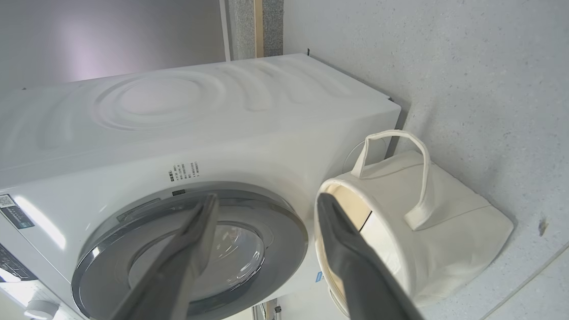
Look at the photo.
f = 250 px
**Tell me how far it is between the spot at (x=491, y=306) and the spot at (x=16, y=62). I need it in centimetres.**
157.8

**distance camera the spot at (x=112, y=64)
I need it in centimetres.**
98.2

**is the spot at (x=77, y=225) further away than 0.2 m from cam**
yes

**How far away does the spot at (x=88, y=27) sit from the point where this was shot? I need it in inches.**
35.3

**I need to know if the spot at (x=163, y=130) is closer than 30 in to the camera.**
yes

